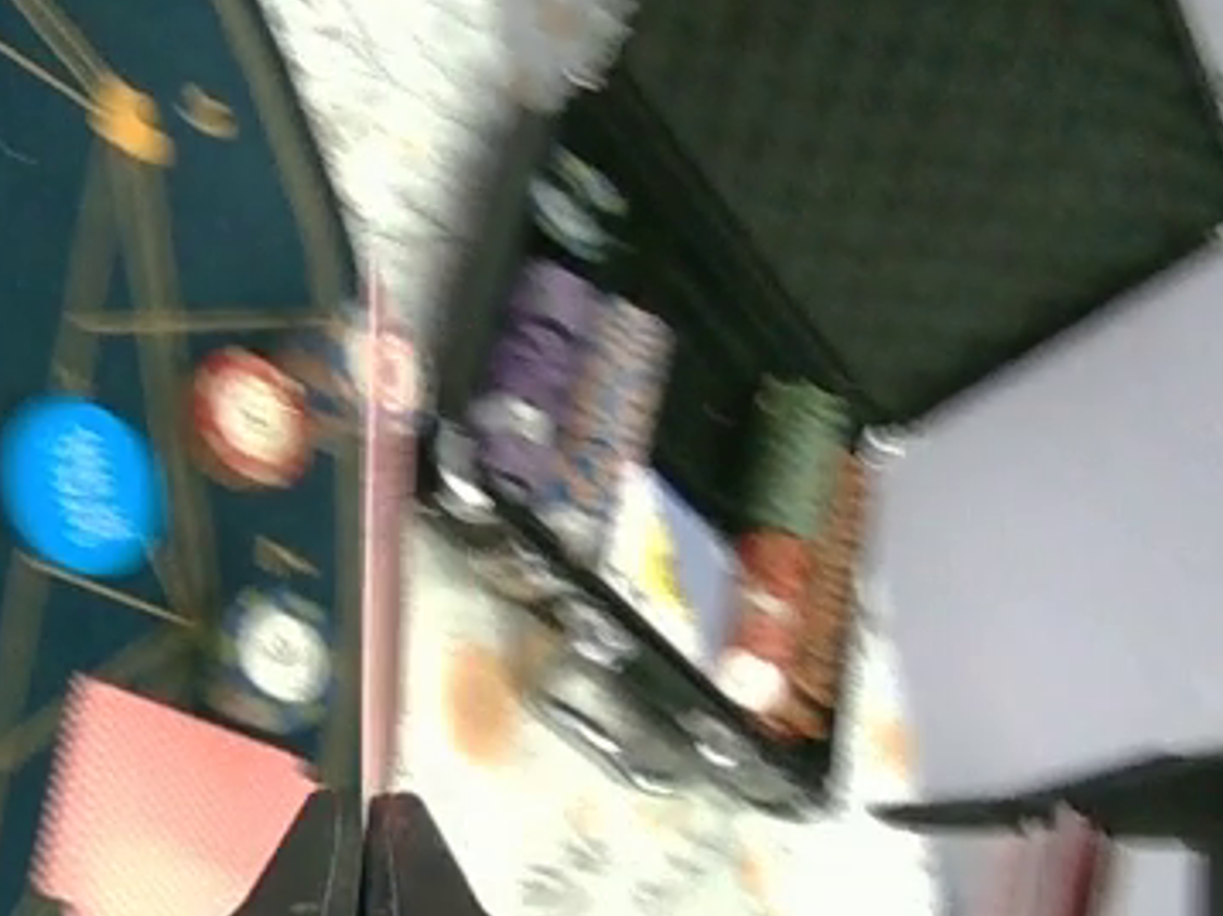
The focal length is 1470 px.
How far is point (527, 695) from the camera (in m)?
0.587
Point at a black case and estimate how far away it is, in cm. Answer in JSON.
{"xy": [903, 124], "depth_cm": 65.0}
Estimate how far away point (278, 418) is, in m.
0.475
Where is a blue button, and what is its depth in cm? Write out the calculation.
Pixel: (80, 483)
Opposite edges: (80, 401), (80, 572)
Size in the image = 572 - 401 = 171 px
True size: about 5.0 cm
Distance from the camera = focal length * true size / size in the image = 1470 * 5.0 / 171 = 43.0 cm
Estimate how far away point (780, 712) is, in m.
0.666
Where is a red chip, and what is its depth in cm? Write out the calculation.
Pixel: (251, 405)
Opposite edges: (251, 353), (251, 487)
Size in the image = 487 - 353 = 134 px
True size: about 4.3 cm
Distance from the camera = focal length * true size / size in the image = 1470 * 4.3 / 134 = 47.2 cm
